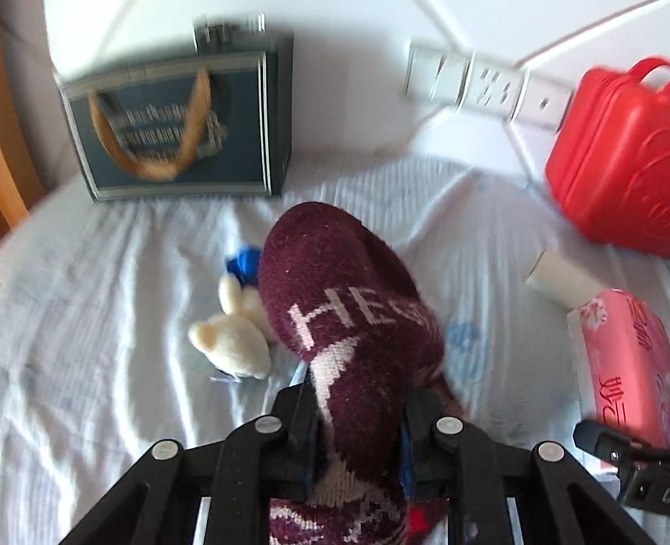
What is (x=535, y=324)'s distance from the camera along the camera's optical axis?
0.884 feet

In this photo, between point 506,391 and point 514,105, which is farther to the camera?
point 514,105

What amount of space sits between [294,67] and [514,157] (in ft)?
1.097

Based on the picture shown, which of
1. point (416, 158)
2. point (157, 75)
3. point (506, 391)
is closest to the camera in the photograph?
point (506, 391)

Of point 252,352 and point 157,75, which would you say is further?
point 157,75

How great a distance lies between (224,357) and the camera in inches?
8.12

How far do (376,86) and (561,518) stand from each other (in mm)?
435

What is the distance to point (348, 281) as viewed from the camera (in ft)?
0.364

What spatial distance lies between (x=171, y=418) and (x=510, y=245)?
36.7 cm

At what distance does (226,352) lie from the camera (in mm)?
207

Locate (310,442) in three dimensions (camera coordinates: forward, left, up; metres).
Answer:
(0.076, 0.006, -0.042)

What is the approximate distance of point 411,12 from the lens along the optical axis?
0.297 m

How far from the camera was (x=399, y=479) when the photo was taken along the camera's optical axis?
0.076 m

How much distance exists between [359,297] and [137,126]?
1.081 ft

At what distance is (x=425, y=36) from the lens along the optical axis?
318 millimetres

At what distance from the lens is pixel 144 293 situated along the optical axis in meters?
0.277

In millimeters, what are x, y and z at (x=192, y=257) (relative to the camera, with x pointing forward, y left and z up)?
(310, 140, 15)

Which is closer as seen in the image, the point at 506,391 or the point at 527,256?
the point at 506,391

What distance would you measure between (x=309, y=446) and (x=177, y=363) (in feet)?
0.646

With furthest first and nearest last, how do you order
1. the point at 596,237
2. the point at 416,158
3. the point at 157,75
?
the point at 416,158
the point at 596,237
the point at 157,75

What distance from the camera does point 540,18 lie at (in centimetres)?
27.1

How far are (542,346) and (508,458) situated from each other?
236 millimetres

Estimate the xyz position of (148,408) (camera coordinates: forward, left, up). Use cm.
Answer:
(20.7, 13.9, -9.9)
